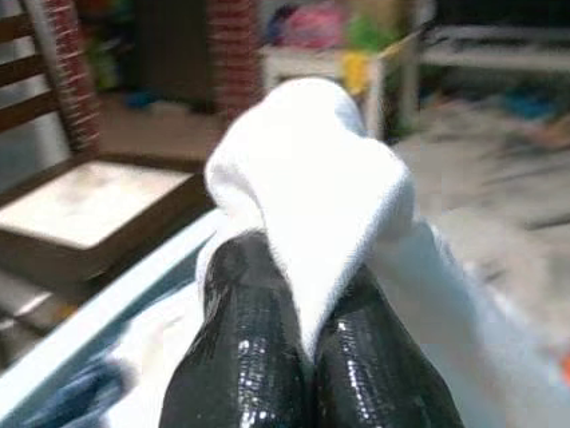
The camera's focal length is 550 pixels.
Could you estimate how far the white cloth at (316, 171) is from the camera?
About 8.6 cm from the camera.

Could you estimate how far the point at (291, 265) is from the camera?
About 7.4 cm from the camera.

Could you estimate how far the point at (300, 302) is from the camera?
About 7.0 cm from the camera.

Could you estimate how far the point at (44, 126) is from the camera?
About 112.0 cm from the camera.

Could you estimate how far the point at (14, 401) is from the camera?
About 27.2 cm from the camera.

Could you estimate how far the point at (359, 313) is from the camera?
About 6.6 cm from the camera.

